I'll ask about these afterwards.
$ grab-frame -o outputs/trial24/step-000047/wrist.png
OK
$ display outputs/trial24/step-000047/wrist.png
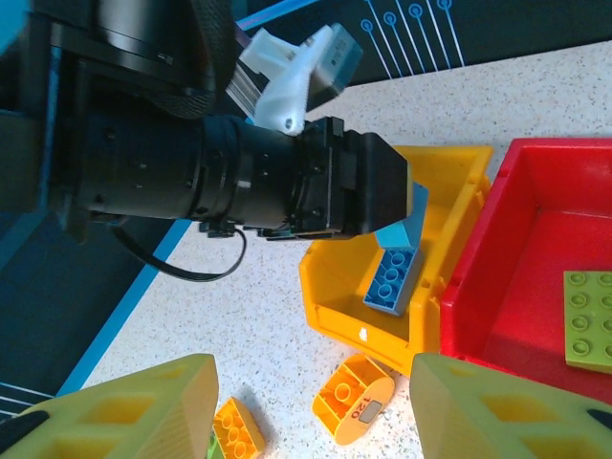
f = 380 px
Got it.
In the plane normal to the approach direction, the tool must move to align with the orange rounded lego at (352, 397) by 3.1 cm to the right and 15.9 cm down.
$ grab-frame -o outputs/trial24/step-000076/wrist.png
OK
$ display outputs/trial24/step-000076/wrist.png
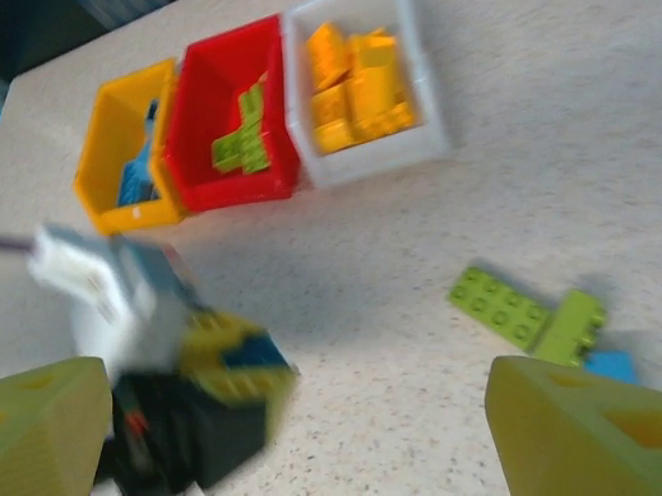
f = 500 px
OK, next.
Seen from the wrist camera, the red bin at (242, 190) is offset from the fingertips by 4.7 cm to the left.
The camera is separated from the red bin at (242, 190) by 47.7 cm.
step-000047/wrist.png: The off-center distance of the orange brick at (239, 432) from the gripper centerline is 6.3 cm to the left.
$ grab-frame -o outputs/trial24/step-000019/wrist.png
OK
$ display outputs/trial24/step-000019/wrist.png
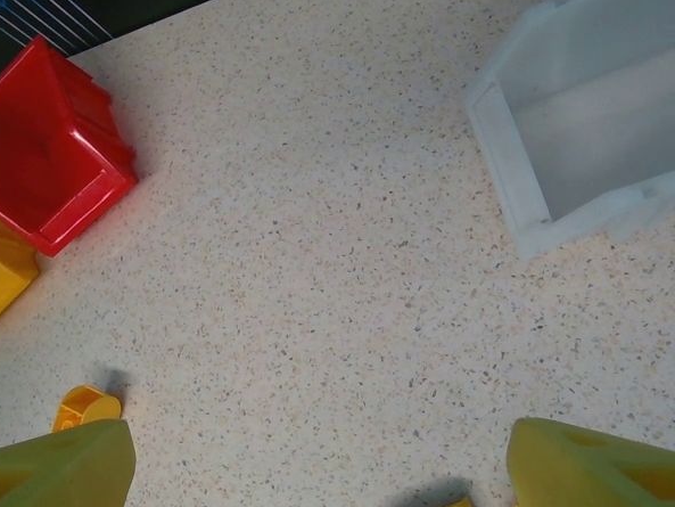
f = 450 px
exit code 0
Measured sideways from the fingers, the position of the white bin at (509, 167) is 11.5 cm to the right.
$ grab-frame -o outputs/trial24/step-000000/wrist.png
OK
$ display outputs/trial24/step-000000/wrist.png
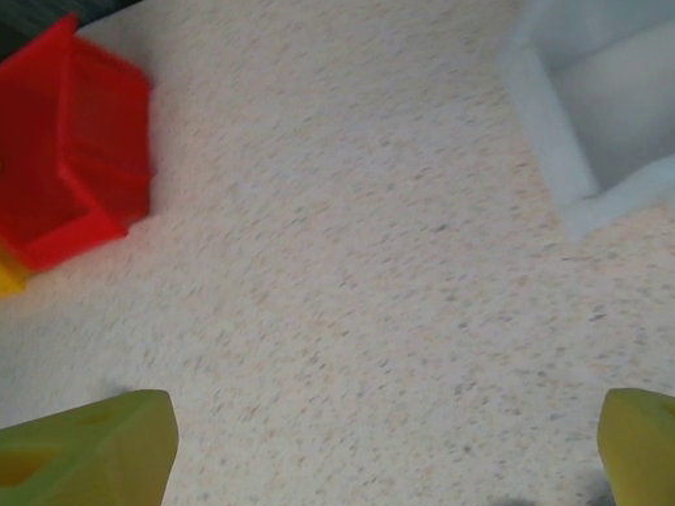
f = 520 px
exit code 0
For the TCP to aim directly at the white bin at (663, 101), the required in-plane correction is 15.6 cm to the right and 0.8 cm up.
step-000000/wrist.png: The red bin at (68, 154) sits 36.8 cm from the gripper's fingertips.
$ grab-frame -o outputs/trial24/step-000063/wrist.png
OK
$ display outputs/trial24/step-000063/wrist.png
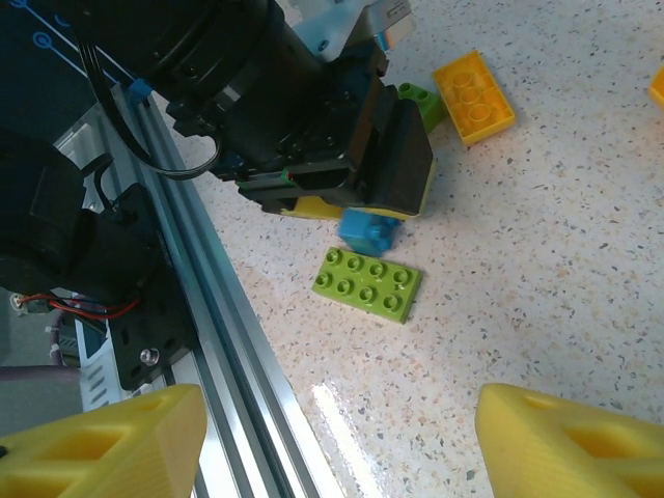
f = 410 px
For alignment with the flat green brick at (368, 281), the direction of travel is right.
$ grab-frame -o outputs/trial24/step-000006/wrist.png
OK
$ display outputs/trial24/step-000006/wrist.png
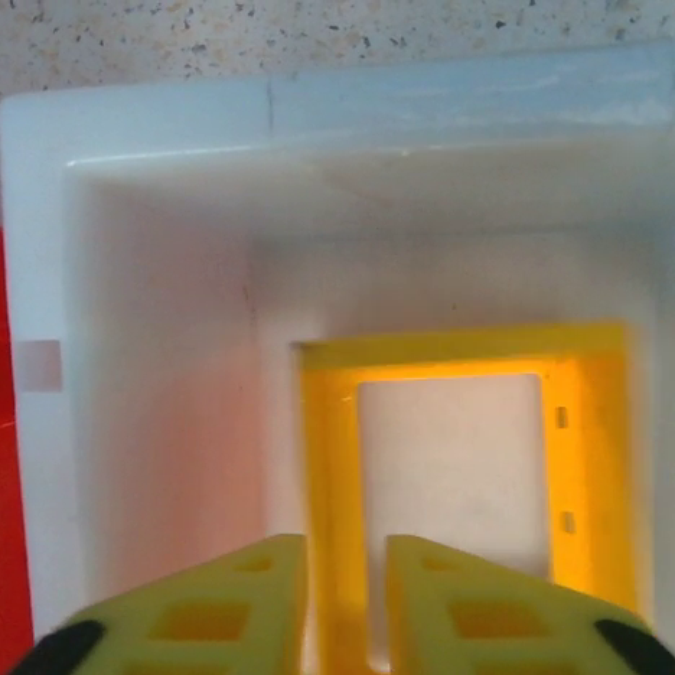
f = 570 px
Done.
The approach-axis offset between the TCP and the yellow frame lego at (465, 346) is 2.8 cm.
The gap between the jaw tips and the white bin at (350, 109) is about 6.9 cm.
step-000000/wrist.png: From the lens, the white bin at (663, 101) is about 28.3 cm away.
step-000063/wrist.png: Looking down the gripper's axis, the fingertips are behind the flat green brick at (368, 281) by 14.5 cm.
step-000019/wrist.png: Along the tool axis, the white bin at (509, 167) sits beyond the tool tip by 19.6 cm.
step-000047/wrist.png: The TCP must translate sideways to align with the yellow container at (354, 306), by 4.3 cm to the right.
